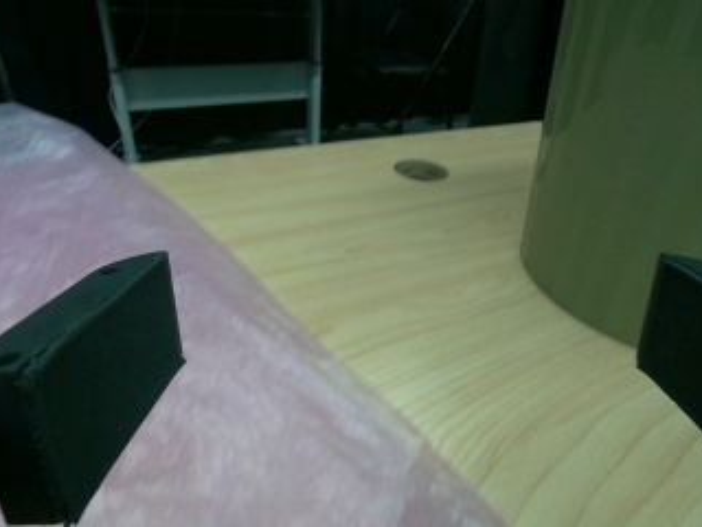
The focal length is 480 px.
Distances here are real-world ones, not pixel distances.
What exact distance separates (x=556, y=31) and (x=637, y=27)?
4.357 ft

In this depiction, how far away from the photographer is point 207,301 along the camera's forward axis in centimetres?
25.2

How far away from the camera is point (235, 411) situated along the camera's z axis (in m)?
0.195

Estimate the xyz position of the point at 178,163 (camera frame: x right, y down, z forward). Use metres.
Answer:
(-0.143, -0.083, 0.401)

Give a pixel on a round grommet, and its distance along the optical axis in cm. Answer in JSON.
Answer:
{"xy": [417, 170], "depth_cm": 42.5}

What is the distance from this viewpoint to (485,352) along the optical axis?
23.3 cm

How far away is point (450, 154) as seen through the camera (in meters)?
0.464

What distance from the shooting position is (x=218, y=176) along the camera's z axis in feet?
1.258

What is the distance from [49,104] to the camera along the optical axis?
5.757 ft

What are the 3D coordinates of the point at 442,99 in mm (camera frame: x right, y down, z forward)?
(474, -849, 2443)

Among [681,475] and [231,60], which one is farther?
[231,60]

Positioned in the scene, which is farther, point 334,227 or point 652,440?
point 334,227

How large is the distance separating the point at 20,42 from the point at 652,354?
205.1 centimetres

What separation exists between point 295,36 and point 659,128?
207.1cm

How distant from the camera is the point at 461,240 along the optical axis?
0.325 metres

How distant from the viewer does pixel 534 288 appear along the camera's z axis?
28.2 cm

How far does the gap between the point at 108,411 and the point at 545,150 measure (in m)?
0.252

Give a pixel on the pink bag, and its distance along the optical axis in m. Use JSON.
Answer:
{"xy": [16, 198], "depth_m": 0.324}

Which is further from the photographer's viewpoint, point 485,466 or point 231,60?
point 231,60
